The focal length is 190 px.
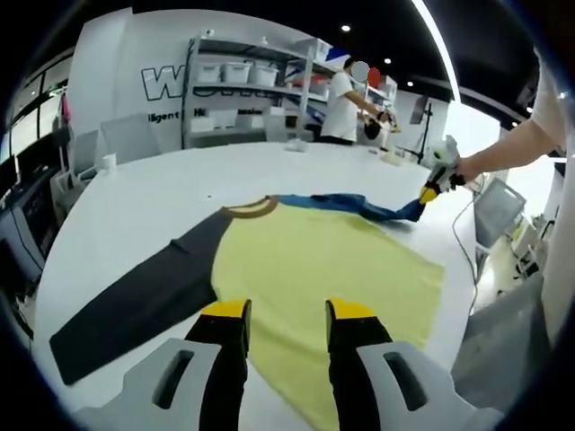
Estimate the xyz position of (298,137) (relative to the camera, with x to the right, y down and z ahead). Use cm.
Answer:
(9.9, -106.8, 247.5)

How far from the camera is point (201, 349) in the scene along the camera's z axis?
54 millimetres

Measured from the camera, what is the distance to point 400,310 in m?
0.223

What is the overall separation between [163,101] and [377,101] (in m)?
4.462

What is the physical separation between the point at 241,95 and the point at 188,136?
1.126 meters

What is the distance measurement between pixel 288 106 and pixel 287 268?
313.0 centimetres

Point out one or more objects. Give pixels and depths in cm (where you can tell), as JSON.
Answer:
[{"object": "blue sleeve", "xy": [346, 203], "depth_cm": 47.1}, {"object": "white cup", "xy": [109, 162]}, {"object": "dark grey sleeve", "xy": [144, 301], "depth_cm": 17.7}, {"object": "white table", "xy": [162, 193], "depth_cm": 42.8}, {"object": "brown collar", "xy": [252, 209], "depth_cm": 40.5}]

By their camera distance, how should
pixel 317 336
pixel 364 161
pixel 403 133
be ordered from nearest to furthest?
1. pixel 317 336
2. pixel 364 161
3. pixel 403 133

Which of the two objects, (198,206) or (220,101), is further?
(220,101)

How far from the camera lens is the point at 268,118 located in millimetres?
2084

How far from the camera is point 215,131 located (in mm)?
1822

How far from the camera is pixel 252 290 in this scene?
9.12 inches

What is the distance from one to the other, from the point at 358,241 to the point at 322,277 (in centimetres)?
12.6

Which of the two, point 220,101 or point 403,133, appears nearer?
point 220,101

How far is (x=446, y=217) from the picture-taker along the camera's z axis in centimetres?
54.3

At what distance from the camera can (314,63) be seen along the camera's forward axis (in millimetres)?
2044

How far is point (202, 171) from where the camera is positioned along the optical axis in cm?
59.5

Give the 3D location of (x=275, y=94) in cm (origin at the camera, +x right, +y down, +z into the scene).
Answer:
(-25.6, -191.9, 259.4)
